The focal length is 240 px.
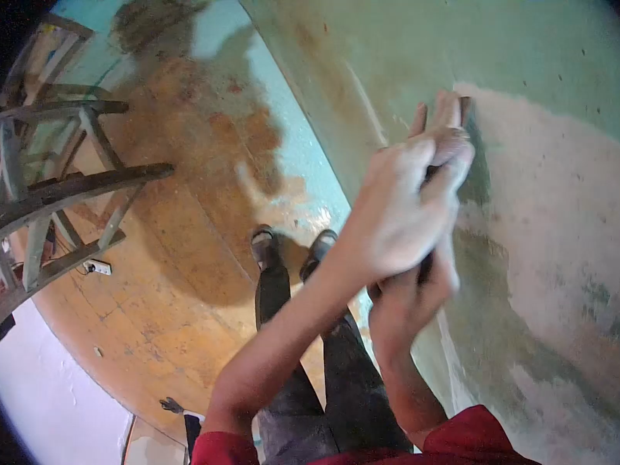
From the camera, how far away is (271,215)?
1.037m

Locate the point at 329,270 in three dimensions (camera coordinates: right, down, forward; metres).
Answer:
(0.013, 0.025, 0.159)

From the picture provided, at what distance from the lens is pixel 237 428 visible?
0.695 ft

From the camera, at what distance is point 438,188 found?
5.39 inches

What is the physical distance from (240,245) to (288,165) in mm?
412

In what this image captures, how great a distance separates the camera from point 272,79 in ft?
2.791

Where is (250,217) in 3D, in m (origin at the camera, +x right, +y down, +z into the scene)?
(-0.258, -0.068, 1.014)

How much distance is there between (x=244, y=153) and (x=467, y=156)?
0.933 metres

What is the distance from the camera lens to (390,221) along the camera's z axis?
13.8 centimetres

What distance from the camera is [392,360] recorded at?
7.28 inches

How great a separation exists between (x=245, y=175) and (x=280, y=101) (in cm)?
34.9

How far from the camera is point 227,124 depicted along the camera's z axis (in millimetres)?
891

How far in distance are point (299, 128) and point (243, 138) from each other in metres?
0.238

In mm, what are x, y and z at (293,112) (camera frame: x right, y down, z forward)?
(-77, -504, 912)

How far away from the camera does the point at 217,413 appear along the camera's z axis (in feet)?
0.666

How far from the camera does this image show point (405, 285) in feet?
0.538

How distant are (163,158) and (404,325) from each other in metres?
1.105
